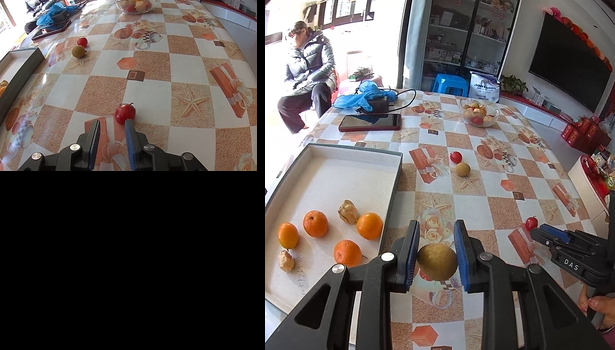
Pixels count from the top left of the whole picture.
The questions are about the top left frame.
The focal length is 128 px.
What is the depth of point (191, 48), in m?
0.199
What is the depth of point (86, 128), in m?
0.153
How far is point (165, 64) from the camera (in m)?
0.189
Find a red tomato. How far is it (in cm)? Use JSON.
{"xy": [125, 113], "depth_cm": 13.5}
